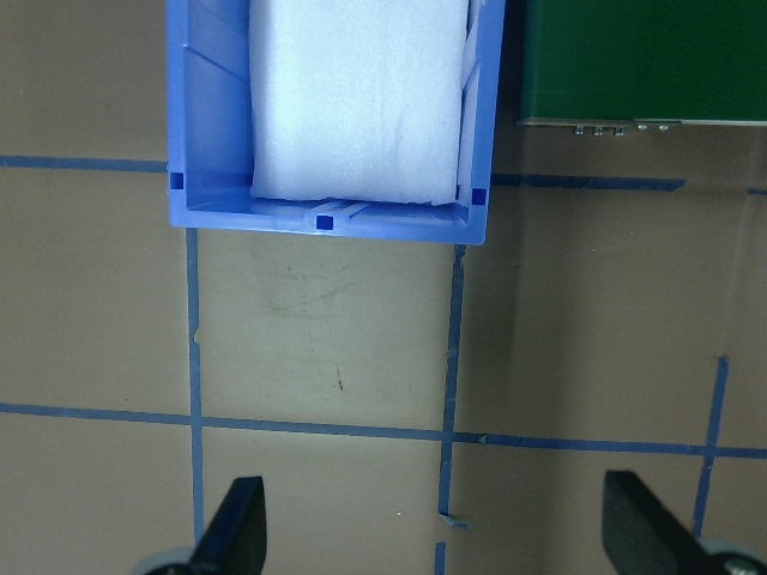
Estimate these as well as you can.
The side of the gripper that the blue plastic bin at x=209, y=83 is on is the left.
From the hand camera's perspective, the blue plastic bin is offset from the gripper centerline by 170mm up.
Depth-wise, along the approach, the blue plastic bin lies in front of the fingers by 230mm.
